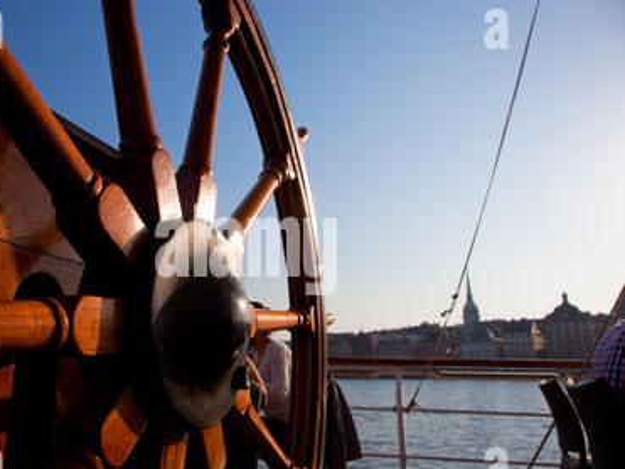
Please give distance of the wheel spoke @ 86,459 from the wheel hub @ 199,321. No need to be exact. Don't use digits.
two hundred twenty millimetres

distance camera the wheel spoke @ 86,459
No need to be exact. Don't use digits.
seven hundred four millimetres

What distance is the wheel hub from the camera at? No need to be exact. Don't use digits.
seven hundred sixty-eight millimetres

